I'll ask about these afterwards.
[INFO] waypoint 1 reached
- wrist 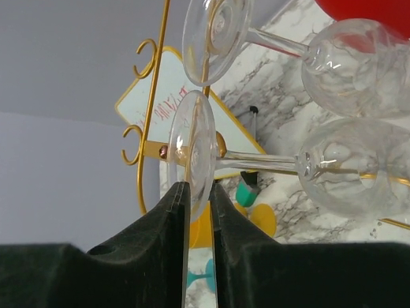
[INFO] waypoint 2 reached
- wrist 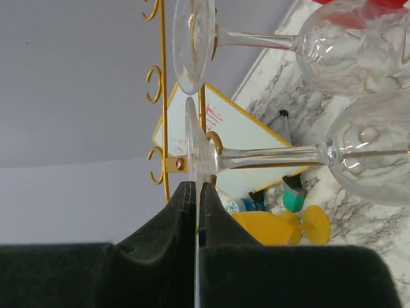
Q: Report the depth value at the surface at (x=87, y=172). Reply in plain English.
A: Looks like 105.7 cm.
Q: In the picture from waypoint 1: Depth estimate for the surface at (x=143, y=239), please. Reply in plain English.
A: The surface at (x=143, y=239) sits about 7.9 cm away.
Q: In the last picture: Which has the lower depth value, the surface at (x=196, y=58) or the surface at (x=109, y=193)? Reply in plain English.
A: Pretty sure it's the surface at (x=196, y=58).
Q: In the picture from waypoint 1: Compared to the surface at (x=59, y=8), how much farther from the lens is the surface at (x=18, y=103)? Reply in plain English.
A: The surface at (x=18, y=103) is farther by 32.5 cm.
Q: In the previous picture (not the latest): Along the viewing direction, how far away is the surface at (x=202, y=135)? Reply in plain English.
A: Around 15.0 cm.
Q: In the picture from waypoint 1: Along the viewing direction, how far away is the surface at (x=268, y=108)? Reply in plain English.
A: Depth: 62.9 cm.
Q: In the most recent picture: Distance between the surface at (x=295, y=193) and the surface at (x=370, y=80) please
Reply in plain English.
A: I'd say 41.5 cm.
